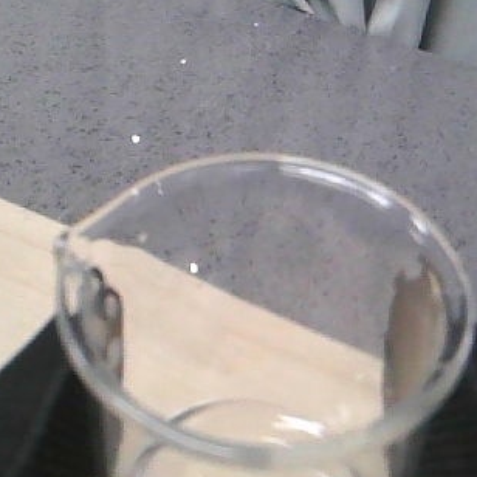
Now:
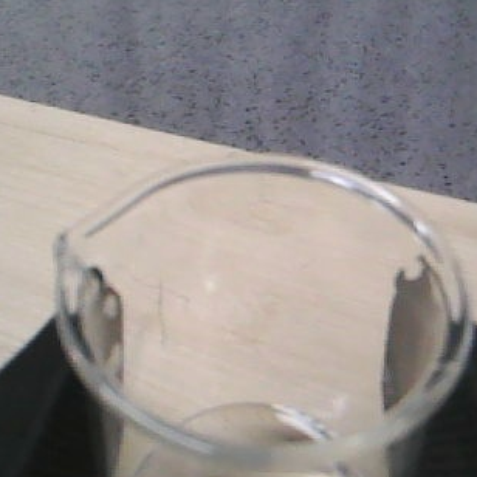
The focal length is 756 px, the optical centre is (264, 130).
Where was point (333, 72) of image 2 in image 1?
hidden
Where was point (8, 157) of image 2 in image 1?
[4, 269]
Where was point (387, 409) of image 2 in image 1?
moved
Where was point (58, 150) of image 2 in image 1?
[46, 267]
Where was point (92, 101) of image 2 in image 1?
[73, 195]
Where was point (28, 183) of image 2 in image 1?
[21, 301]
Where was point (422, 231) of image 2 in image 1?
moved
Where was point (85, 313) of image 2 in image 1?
on the gripper
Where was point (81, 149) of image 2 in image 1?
hidden
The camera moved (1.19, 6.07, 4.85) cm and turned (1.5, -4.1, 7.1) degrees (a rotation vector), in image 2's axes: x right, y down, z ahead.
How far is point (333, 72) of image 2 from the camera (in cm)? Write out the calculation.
Same point in image 1: hidden, so can't triangulate
Depth ≈ 33.5 cm
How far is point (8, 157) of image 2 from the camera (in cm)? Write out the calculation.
Same point in image 1: (4, 269)
Lens distortion: small
With the camera's turn undone = (4, 269) rotated by (-1.5, 4.1, -7.1) degrees = (82, 314)
Parallax in y = 314 - 157 = 157 px
Pixels from centre = 314 - 130 = 184 px
Depth = (focal length · move down - pixels from centre · move ahead) / parallax = (756 · 6.07 - 184 · 4.85) / 157 = (4588.92 - 892.4) / 157 = 3696.52 / 157 = 23.5 cm
